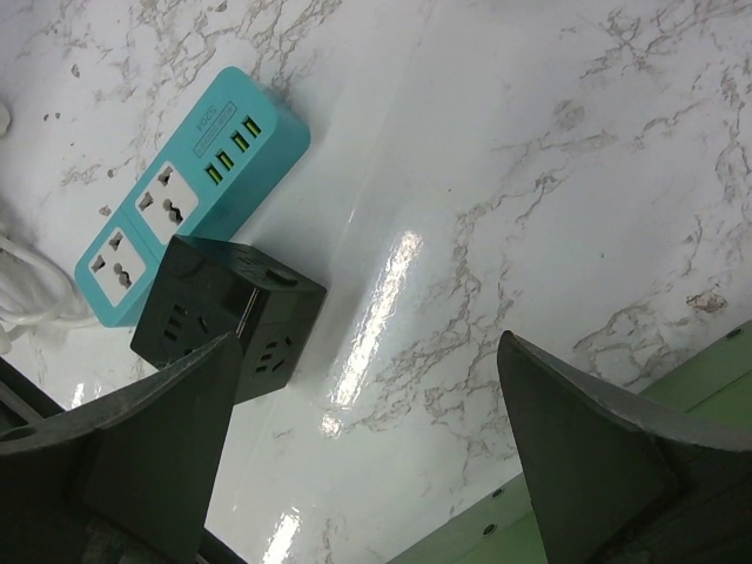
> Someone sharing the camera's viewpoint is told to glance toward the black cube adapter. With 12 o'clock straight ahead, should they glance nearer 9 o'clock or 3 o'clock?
9 o'clock
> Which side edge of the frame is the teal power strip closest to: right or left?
left
